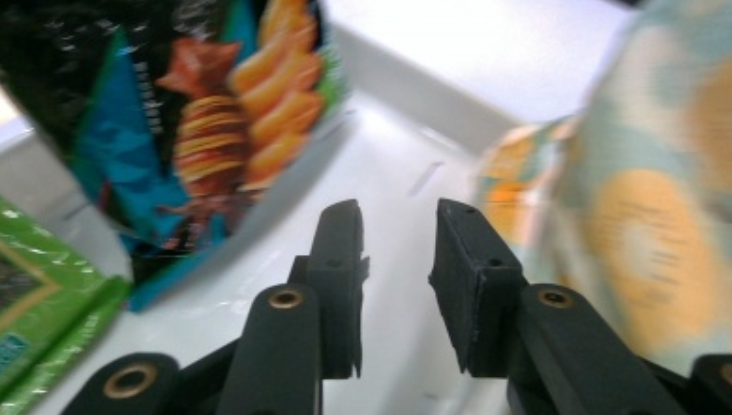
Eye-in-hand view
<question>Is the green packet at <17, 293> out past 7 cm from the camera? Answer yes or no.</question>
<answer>yes</answer>
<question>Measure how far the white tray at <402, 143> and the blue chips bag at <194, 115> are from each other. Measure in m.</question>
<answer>0.140 m</answer>
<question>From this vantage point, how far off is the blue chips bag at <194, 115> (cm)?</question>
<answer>13.3 cm</answer>
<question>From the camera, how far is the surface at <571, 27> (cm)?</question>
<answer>37.8 cm</answer>
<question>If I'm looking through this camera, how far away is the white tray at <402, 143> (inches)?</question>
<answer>9.8 in</answer>
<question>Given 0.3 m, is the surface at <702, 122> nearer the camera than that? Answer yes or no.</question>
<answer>yes</answer>
